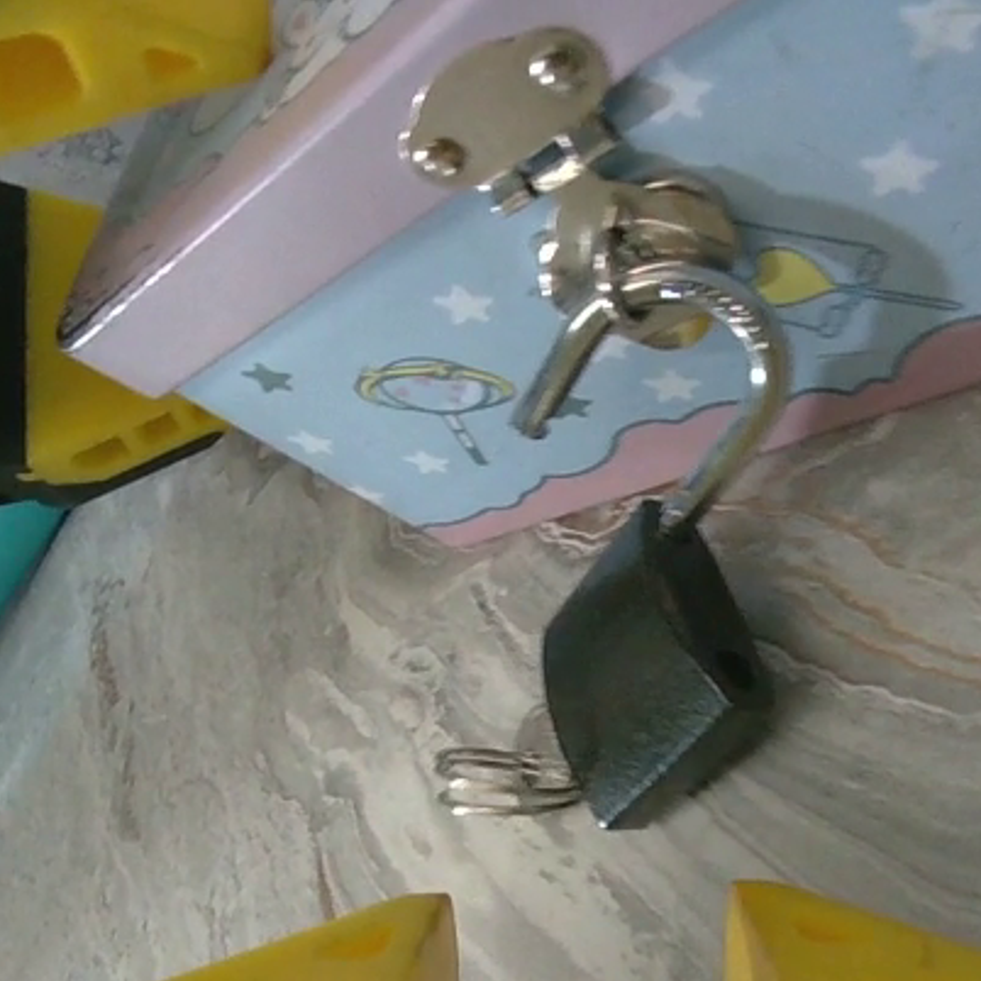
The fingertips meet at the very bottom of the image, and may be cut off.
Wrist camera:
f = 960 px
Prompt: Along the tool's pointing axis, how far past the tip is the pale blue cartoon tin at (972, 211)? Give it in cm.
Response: Projected onto the approach axis, the distance from the fingertips to the pale blue cartoon tin at (972, 211) comes to 3.2 centimeters.

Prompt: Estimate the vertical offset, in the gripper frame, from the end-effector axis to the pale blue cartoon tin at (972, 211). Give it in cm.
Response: For the arm to point straight at the pale blue cartoon tin at (972, 211), its up/down shift in the tool frame is 6.4 centimeters up.

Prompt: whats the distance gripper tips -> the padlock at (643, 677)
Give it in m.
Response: Measured at the fingertips, my distance to the padlock at (643, 677) is 0.031 meters.

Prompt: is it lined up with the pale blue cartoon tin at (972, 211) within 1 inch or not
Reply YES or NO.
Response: NO

